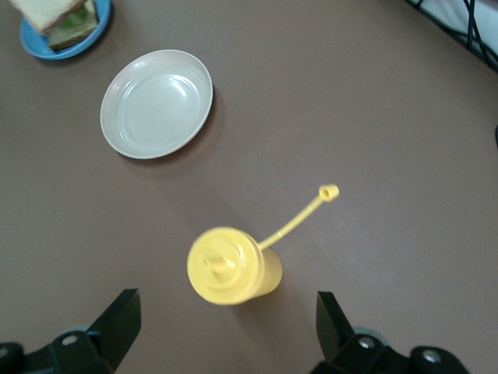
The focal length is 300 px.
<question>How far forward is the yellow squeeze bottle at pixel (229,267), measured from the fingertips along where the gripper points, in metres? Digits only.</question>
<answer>0.070</answer>
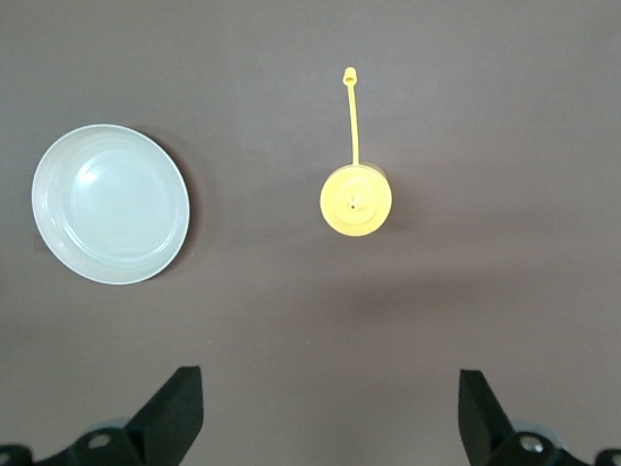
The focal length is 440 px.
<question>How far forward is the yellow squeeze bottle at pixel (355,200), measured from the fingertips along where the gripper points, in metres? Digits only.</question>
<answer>0.219</answer>
